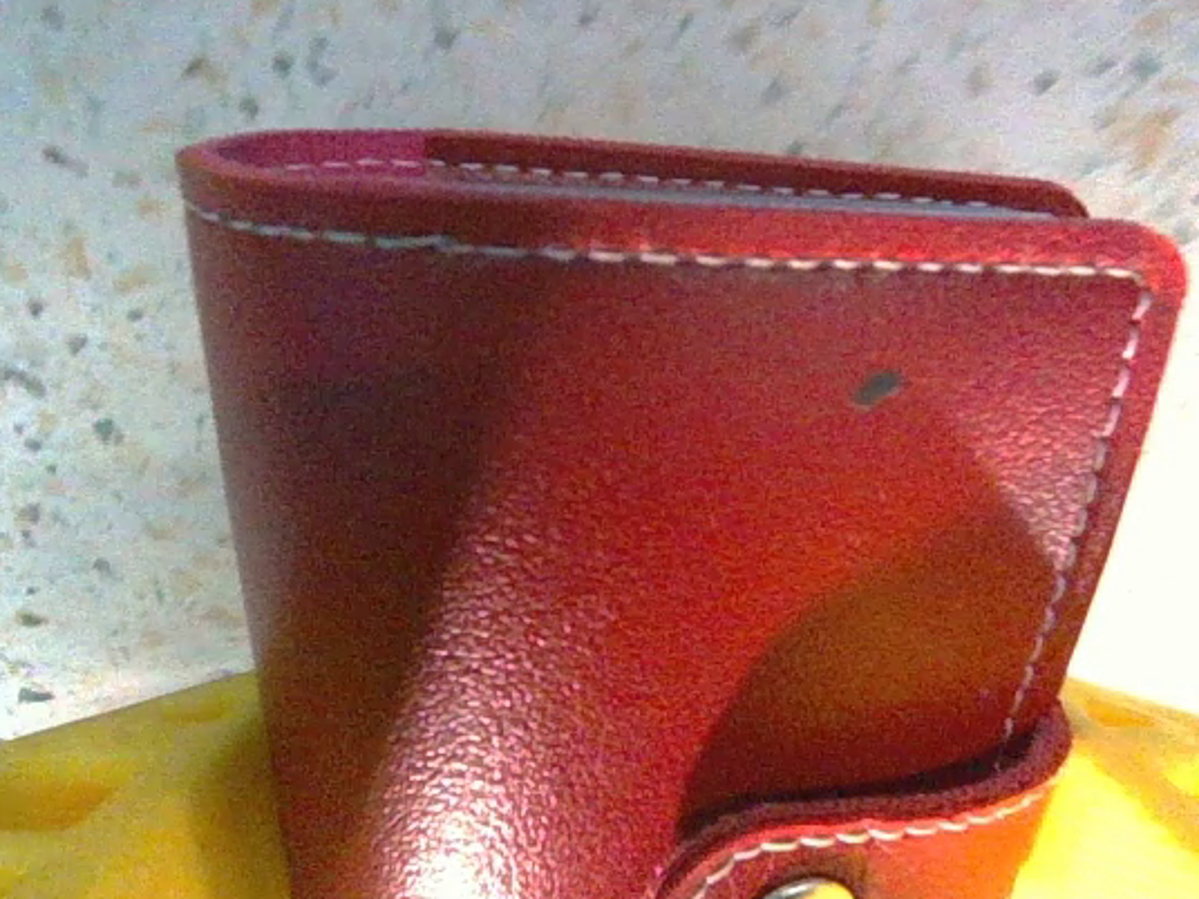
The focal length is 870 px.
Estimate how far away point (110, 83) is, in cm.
7.9
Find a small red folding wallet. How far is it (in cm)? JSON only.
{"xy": [676, 486], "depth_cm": 5.8}
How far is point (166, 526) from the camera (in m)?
0.10
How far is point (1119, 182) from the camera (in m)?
0.09
